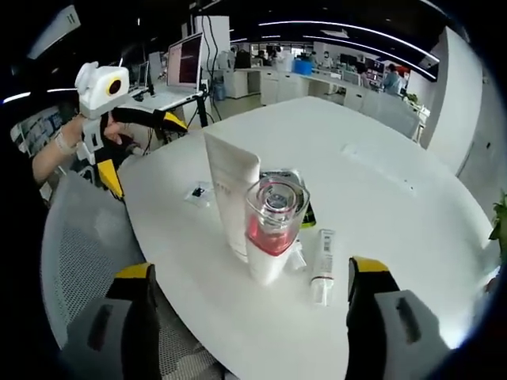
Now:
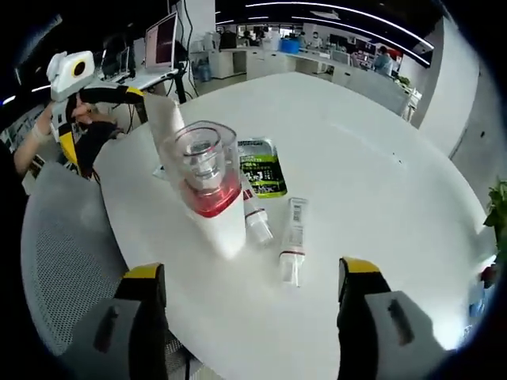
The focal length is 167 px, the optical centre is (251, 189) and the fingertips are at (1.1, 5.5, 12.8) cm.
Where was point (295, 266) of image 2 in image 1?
[325, 289]
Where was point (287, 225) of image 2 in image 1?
[318, 254]
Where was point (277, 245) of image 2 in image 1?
[309, 271]
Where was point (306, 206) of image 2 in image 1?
[334, 236]
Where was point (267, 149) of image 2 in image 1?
[295, 180]
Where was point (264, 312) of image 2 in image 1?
[297, 329]
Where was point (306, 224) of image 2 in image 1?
[334, 252]
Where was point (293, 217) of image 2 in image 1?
[324, 247]
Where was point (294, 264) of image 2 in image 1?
[324, 287]
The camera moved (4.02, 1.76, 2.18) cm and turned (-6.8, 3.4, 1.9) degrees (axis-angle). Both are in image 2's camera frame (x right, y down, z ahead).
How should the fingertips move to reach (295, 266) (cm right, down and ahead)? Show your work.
In image 1: (325, 289)
Lens distortion: too large to triangulate
Depth by eye ≈ 16.8 cm
Right of the camera ≈ 4.9 cm
Down from the camera ≈ 8.7 cm
Offset = (right, down, depth) − fingertips = (4.9, 8.7, 16.8) − (1.1, 5.5, 12.8) = (3.8, 3.2, 4.0) cm
Would closing now pinch that exact spot? no
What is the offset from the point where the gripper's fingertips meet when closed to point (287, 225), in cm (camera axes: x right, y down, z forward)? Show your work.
In image 1: (318, 254)
Lens distortion: too large to triangulate
Depth by eye ≈ 20.1 cm
Right of the camera ≈ 4.4 cm
Down from the camera ≈ 4.5 cm
Offset = (right, down, depth) − fingertips = (4.4, 4.5, 20.1) − (1.1, 5.5, 12.8) = (3.3, -1.0, 7.3) cm
Would closing now pinch that exact spot? no
